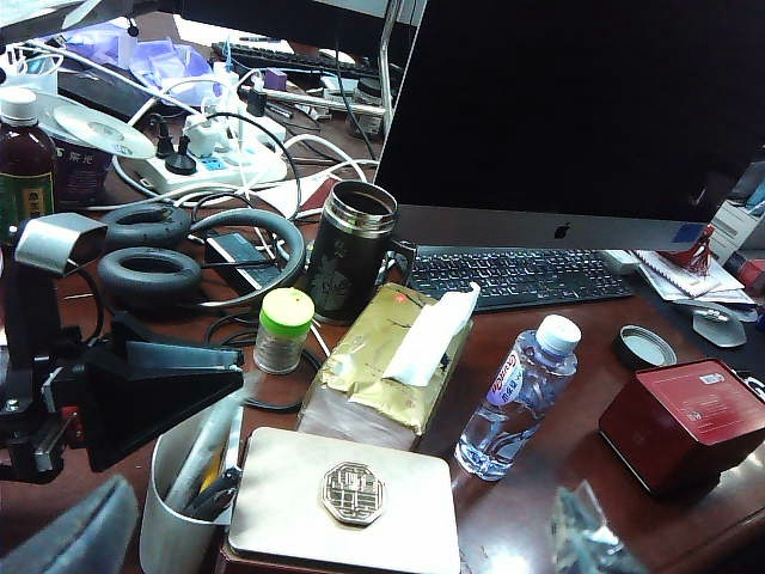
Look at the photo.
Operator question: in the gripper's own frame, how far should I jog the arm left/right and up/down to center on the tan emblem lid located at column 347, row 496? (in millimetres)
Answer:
Aligning the claw with the tan emblem lid located at column 347, row 496 in the gripper's own frame takes 24 millimetres left and 236 millimetres down.
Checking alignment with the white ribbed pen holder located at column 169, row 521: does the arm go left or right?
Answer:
It's left for the white ribbed pen holder located at column 169, row 521.
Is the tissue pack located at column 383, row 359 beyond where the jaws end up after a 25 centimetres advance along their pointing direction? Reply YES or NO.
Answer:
YES
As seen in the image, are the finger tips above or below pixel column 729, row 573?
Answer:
The finger tips appear above pixel column 729, row 573 in the image.
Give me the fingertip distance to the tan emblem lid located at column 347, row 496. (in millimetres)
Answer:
About 297 millimetres straight-line.
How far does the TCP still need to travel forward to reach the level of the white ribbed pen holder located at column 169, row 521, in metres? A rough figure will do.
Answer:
About 0.14 metres, forward only.
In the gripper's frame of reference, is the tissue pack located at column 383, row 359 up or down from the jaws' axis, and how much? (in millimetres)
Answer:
For the arm to point straight at the tissue pack located at column 383, row 359, its up/down shift in the gripper's frame is 232 millimetres down.
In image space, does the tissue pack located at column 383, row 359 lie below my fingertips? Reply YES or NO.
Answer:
NO.
